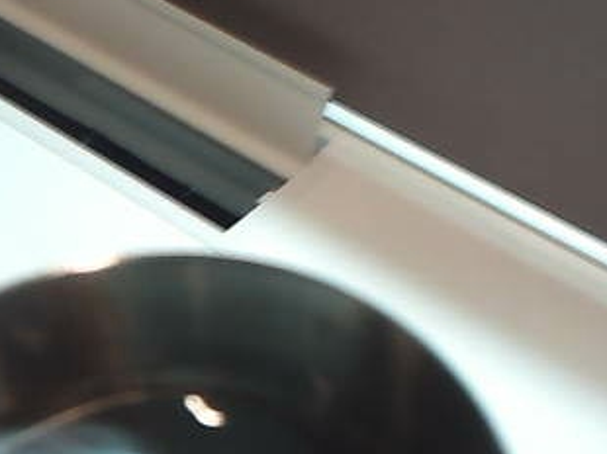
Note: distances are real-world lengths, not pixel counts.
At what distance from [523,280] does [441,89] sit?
0.406 ft

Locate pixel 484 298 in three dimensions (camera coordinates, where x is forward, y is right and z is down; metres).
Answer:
(0.511, 0.104, 0.041)

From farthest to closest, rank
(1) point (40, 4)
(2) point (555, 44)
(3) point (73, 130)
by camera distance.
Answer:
(1) point (40, 4), (3) point (73, 130), (2) point (555, 44)

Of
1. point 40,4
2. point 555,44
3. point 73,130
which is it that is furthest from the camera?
point 40,4

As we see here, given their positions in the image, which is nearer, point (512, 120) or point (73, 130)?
point (512, 120)

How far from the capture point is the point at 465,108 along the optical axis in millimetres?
530

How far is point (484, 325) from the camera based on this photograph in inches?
19.47

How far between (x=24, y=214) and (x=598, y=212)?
1.072 feet

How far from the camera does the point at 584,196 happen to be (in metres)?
0.519

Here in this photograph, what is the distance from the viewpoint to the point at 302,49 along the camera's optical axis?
57.2 cm

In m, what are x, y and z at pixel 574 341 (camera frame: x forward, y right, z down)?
(0.498, 0.153, 0.065)

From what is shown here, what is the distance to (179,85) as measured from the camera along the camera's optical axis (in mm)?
599

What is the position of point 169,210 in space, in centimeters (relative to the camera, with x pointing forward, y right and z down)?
(51.7, -7.8, -1.0)

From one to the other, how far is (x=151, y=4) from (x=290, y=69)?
0.106 meters

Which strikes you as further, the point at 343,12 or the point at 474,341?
the point at 343,12

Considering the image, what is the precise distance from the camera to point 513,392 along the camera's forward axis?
46.2 centimetres

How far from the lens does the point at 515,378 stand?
470 mm

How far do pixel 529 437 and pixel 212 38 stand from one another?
0.308 meters

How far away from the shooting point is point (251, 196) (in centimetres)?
54.0

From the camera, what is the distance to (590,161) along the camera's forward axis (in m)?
0.504

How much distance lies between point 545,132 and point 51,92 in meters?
0.308

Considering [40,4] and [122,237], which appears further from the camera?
[40,4]

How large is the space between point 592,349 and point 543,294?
0.044 meters
